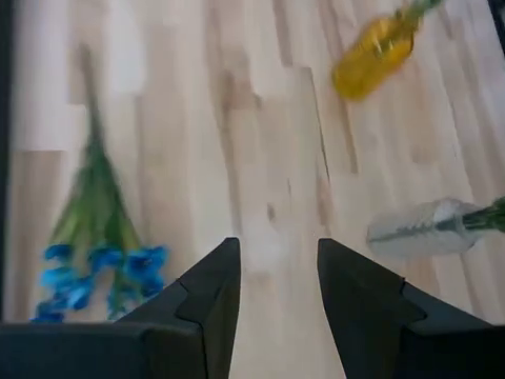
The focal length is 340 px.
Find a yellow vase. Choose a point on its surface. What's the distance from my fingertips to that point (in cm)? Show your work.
Where the fingertips would meet: pixel (281, 252), depth ≈ 11.0 cm
Yellow vase: pixel (377, 56), depth ≈ 40.0 cm
Ahead = object depth − fingertip depth = 40.0 − 11.0 = 29.0 cm
Right of the fingertips ≈ 14.0 cm
Down from the fingertips ≈ -18.0 cm
Straight-line distance = √(ahead² + right² + down²) = √(29.0² + 14.0² + (-18.0)²) = 36.9 cm
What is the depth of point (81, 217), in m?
0.336
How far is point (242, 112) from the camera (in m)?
0.427
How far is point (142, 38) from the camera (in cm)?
41.9
